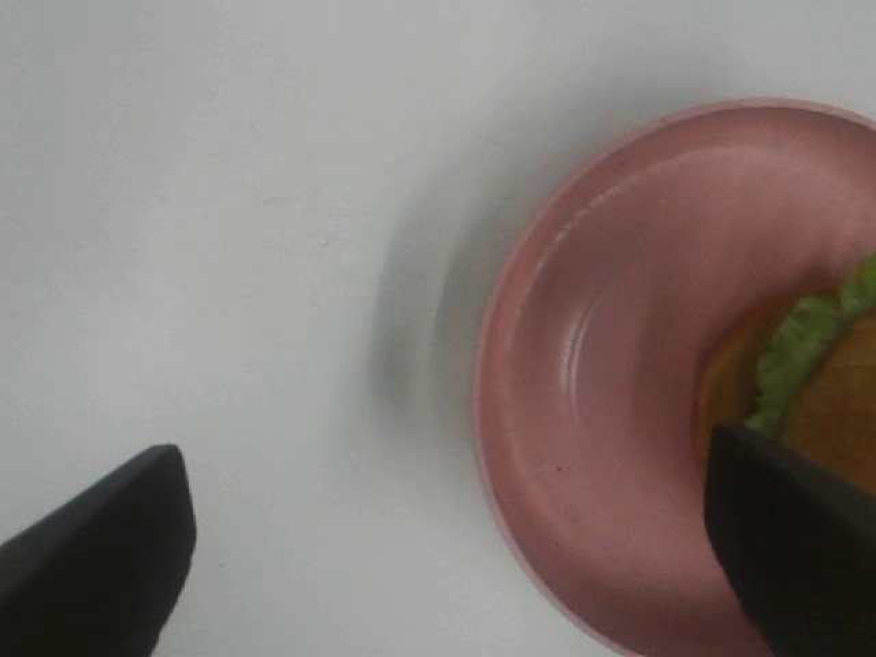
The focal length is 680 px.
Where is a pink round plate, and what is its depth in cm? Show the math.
Position in the image: (726, 205)
Opposite edges: (588, 628), (727, 103)
Size in pixels = √((727 − 588)² + (628 − 103)²) = 543 px
True size ≈ 18.5 cm
Depth = focal length × true size ÷ size in pixels = 680 × 18.5 ÷ 543 = 23.2 cm
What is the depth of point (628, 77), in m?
0.26
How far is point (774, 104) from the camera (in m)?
0.23
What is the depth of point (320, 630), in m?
0.26
